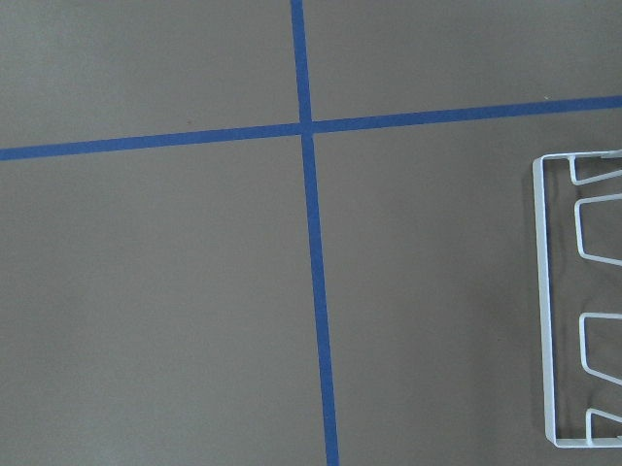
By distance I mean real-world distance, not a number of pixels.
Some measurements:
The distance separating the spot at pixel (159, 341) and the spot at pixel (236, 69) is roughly 24.0 centimeters.
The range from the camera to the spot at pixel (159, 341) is 38.1 centimeters.
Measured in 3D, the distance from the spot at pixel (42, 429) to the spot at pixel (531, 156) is 47.2 centimeters.
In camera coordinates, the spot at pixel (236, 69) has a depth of 38.5 centimeters.
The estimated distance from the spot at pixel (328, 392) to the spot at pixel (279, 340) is 5.9 centimeters.
